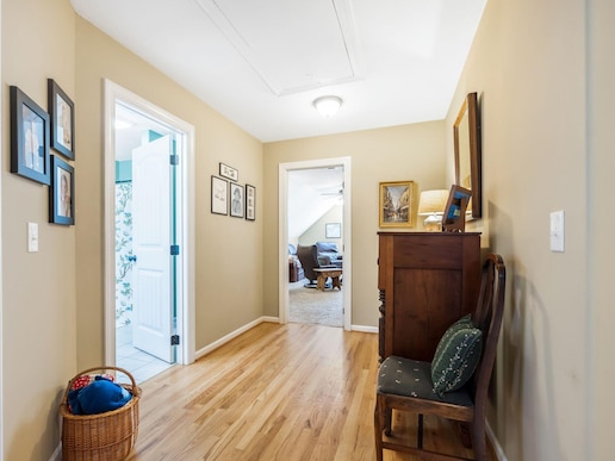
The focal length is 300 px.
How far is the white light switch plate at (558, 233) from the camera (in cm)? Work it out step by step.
Endpoints: (557, 210), (557, 252)
Physical size: about 13.8 cm
Size in pixels = 252 - 210 = 42 px
Distance from the camera = focal length * physical size / size in pixels = 300 * 13.8 / 42 = 98.6 cm
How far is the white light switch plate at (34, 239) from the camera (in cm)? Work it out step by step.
Endpoints: (33, 222), (33, 252)
Physical size: about 13.7 cm
Size in pixels = 252 - 222 = 30 px
Distance from the camera = focal length * physical size / size in pixels = 300 * 13.7 / 30 = 137.0 cm
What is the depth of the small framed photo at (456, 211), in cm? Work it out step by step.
Endpoints: (461, 186), (451, 232)
Physical size: about 28.8 cm
Size in pixels = sqrt((461 - 451)^2 + (232 - 186)^2) = 47 px
Distance from the camera = focal length * physical size / size in pixels = 300 * 28.8 / 47 = 183.8 cm
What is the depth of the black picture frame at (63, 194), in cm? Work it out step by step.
Endpoints: (62, 159), (61, 225)
Physical size: about 35.0 cm
Size in pixels = sqrt((62 - 61)^2 + (225 - 159)^2) = 66 px
Distance from the camera = focal length * physical size / size in pixels = 300 * 35.0 / 66 = 159.1 cm
